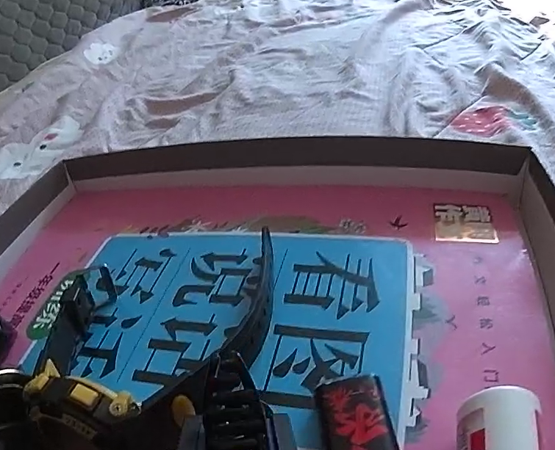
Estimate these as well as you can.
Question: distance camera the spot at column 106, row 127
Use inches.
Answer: ~16.1 inches

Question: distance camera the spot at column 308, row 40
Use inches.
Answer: ~21.5 inches

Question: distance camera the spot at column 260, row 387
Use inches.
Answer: ~6.0 inches

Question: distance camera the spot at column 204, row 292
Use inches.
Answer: ~7.8 inches

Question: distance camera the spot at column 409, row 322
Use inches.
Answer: ~6.7 inches

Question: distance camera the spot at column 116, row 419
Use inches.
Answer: ~4.3 inches

